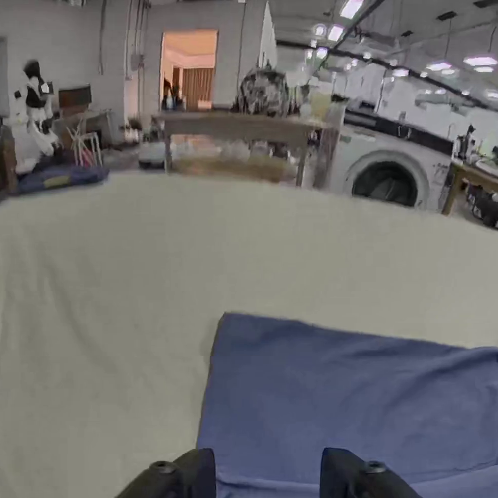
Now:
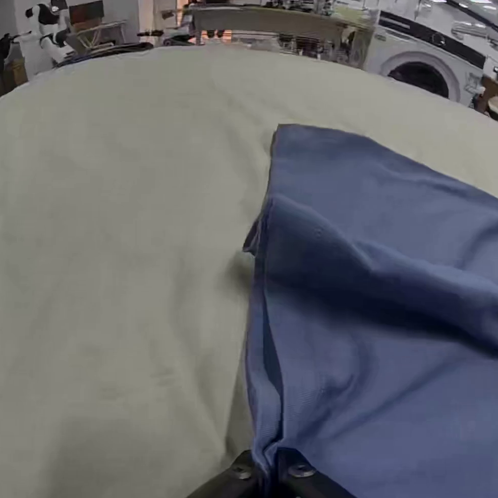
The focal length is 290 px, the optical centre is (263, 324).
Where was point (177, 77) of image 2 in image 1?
[98, 275]
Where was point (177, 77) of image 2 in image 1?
[97, 275]
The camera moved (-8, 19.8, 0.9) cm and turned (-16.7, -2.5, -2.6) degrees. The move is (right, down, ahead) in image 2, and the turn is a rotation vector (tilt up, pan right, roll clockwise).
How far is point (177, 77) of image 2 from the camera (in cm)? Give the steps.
Same point in image 1: (97, 275)
Lens distortion: too large to triangulate
Depth by eye ~ 32.6 cm
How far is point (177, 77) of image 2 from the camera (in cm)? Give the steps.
Same point in image 1: (97, 275)
Lens distortion: too large to triangulate
Depth by eye ~ 32.5 cm
